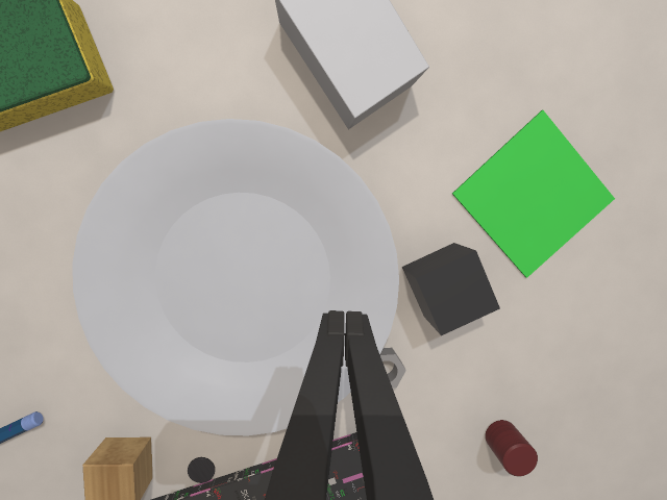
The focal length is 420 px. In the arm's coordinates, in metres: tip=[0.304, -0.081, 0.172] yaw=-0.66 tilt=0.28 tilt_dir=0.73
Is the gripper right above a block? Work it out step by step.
Block: pixel (451, 288)
Going straight down, the gripper lands at: (330, 268)
Error right in the picture ~ 0.076 m
Error up in the picture ~ -0.004 m
Picture right, in the arm's axes = (cos(yaw), sin(yaw)) = (cos(-0.66), sin(-0.66)) = (0.790, -0.613)
Picture up, in the arm's axes = (-sin(yaw), cos(yaw)) = (0.613, 0.790)
Move = error right * picture right + error up * picture up = 0.076 * (0.790, -0.613) + (-0.004) * (0.613, 0.790) = (0.058, -0.050) m
Target = tip + move = (0.304, -0.081) + (0.058, -0.050) = (0.362, -0.131) m
Length of the move = sqrt(0.058**2 + (-0.050)**2) = 0.077 m
Lined up (within 0.02 m)? 0.077 >= 0.02, so no
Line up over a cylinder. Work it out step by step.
Cylinder: pixel (511, 448)
Going straight down, the gripper lands at: (330, 268)
Error right in the picture ~ 0.130 m
Error up in the picture ~ -0.120 m
Picture right, in the arm's axes = (cos(yaw), sin(yaw)) = (cos(-0.66), sin(-0.66)) = (0.790, -0.613)
Picture up, in the arm's axes = (-sin(yaw), cos(yaw)) = (0.613, 0.790)
Move = error right * picture right + error up * picture up = 0.130 * (0.790, -0.613) + (-0.120) * (0.613, 0.790) = (0.029, -0.174) m
Target = tip + move = (0.304, -0.081) + (0.029, -0.174) = (0.333, -0.255) m
Length of the move = sqrt(0.029**2 + (-0.174)**2) = 0.176 m
Lined up before moving (within 0.02 m)? 0.176 >= 0.02, so no
